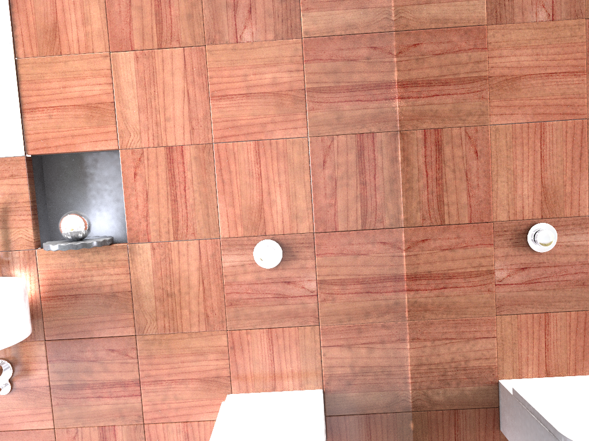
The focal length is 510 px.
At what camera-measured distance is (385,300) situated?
5.62ft

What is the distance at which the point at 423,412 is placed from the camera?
1.55 m

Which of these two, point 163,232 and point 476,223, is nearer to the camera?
point 476,223

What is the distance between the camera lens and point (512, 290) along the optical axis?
31.6 inches

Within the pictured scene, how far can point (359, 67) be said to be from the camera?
1.65 meters

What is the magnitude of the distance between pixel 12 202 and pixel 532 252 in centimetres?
163

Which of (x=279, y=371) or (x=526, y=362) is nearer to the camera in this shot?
(x=526, y=362)

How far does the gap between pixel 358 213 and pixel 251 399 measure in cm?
72

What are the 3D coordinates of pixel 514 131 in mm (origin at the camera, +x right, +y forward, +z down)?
(327, 759, -133)

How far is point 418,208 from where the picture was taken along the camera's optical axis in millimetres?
1444

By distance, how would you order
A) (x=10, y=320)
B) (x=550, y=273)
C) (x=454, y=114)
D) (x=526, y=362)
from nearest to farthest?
1. (x=550, y=273)
2. (x=526, y=362)
3. (x=454, y=114)
4. (x=10, y=320)

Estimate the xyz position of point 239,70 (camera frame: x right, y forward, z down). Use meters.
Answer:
(-0.18, 1.66, -0.49)

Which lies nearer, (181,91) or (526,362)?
(526,362)

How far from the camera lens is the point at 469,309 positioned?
103cm

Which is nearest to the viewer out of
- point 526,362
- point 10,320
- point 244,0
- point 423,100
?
point 526,362

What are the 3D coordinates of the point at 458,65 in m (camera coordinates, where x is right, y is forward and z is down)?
(0.32, 1.01, -0.31)

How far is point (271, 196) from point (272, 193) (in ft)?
0.04

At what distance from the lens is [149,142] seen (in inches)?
66.7

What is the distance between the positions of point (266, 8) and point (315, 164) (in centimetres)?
53

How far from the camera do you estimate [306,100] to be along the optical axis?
65.8 inches

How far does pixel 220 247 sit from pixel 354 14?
2.88 ft

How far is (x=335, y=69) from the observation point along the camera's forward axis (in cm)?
165

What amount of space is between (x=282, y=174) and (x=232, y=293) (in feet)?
1.43
